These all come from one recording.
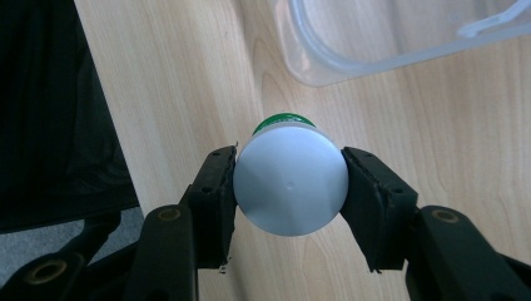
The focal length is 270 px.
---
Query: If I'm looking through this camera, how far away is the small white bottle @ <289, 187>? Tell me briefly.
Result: 8.9 centimeters from the camera.
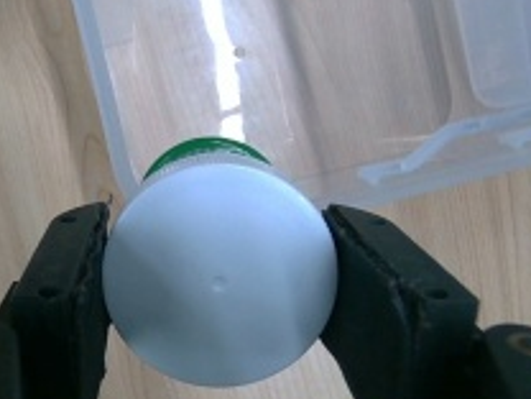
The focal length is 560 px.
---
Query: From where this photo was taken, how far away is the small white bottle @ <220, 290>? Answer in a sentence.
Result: I'd say 8.9 centimeters.
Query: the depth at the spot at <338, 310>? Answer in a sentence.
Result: The camera is 9.6 centimeters from the spot at <338, 310>.
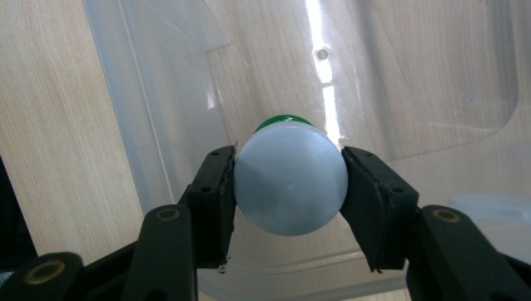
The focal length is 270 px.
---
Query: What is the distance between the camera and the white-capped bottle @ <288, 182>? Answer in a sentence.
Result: That's 8.8 centimeters.
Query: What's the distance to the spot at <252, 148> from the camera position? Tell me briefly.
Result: Somewhere near 8.8 centimeters.
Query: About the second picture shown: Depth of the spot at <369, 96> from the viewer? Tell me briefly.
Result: 30.9 centimeters or so.
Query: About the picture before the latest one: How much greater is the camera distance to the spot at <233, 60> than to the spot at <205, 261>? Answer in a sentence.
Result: The gap is 20.2 centimeters.
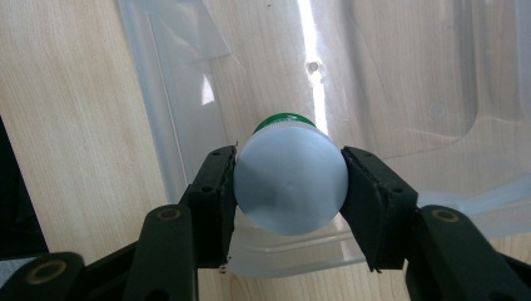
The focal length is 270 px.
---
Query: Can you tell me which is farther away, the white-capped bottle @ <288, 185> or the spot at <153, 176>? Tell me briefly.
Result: The spot at <153, 176>.
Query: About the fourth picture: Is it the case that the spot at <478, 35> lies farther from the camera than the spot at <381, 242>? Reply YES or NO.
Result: YES.
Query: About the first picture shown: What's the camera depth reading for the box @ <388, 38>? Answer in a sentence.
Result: I'd say 22.6 centimeters.
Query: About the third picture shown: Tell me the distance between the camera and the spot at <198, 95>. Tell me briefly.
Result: 16.8 centimeters.
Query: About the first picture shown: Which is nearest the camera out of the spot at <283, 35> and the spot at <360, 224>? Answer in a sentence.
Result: That would be the spot at <360, 224>.
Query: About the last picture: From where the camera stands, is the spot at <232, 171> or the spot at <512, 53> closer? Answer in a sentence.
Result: Pretty sure it's the spot at <232, 171>.
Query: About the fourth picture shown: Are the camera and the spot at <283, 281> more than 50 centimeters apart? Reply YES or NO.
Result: NO.
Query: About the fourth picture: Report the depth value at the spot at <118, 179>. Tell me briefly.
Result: Roughly 19.5 centimeters.
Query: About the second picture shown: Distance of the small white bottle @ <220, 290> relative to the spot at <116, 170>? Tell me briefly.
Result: Somewhere around 19.3 centimeters.
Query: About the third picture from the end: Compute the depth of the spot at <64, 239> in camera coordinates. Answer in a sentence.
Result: I'd estimate 8.5 centimeters.
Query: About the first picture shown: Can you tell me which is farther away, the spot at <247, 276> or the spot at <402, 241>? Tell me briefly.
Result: Farther: the spot at <247, 276>
